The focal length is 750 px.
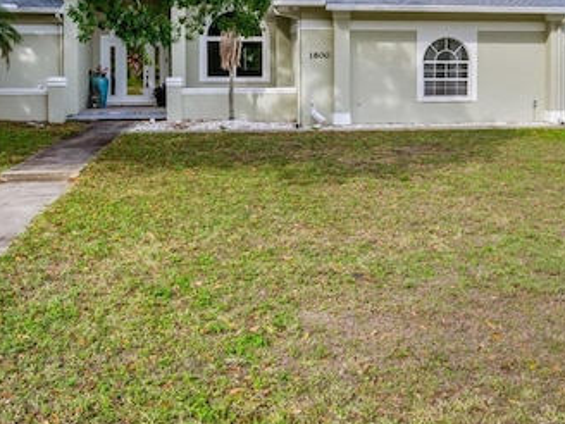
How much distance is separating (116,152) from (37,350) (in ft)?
29.5

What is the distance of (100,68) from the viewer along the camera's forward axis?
2395cm

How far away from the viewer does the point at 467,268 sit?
5.63 metres

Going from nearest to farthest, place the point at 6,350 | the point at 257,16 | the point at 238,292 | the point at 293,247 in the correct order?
1. the point at 6,350
2. the point at 238,292
3. the point at 293,247
4. the point at 257,16

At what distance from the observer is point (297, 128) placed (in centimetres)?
1744

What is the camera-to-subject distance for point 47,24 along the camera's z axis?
69.2ft

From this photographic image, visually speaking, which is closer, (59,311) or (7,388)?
(7,388)

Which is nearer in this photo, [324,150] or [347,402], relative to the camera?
[347,402]

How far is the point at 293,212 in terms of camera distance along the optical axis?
7.76 metres

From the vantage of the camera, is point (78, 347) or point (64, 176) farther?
point (64, 176)

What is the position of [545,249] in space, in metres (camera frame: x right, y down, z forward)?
(2.21, 0.31, 6.12)

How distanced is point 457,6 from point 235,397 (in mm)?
15400

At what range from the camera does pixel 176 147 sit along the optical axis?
1355cm

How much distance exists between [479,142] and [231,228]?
27.4 feet

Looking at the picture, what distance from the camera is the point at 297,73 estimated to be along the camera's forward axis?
18.3m

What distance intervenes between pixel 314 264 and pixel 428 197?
10.1 feet

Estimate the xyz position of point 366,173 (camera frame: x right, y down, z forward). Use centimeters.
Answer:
(118, -55, 1044)

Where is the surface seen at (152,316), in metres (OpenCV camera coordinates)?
(-0.79, 0.64, 4.73)

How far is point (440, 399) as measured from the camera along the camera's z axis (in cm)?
352

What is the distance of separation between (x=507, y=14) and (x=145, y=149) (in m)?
9.74

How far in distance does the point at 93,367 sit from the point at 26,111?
53.8 feet

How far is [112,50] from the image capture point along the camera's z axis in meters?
24.1

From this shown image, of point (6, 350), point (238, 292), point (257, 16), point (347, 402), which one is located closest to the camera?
point (347, 402)
